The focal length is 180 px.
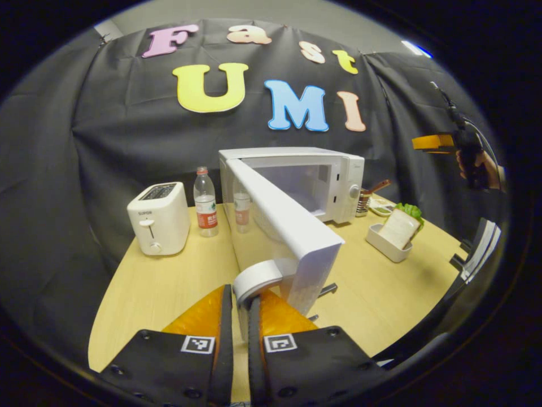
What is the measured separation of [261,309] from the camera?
0.101m

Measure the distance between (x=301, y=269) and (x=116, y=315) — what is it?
0.390 meters

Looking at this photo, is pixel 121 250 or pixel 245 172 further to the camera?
pixel 121 250

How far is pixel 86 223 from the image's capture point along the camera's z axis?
1.576 feet

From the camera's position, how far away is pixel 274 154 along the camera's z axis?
0.447m

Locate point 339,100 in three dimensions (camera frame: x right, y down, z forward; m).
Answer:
(0.433, -0.668, 0.846)

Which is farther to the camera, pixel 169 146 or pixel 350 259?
pixel 169 146

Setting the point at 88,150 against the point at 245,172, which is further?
the point at 88,150

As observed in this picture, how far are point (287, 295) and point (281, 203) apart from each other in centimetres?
8.9

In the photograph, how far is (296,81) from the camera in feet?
2.384

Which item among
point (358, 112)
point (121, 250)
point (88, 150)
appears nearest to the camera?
point (88, 150)

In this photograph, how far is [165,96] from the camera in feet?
1.731

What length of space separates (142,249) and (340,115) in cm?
116.4

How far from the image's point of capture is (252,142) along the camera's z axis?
0.776 m

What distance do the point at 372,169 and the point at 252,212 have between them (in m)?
1.175

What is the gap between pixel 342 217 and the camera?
61.4 cm

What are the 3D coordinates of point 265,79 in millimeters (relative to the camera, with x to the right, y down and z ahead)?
(11, -665, 674)

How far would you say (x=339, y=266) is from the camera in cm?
42.0

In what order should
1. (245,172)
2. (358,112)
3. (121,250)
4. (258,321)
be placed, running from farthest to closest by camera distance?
(358,112) > (121,250) > (245,172) > (258,321)

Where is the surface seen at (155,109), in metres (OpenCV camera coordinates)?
(-0.444, -0.445, 0.530)

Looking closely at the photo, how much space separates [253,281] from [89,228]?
89.4 centimetres

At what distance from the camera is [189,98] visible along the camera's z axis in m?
0.579

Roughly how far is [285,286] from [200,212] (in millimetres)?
453
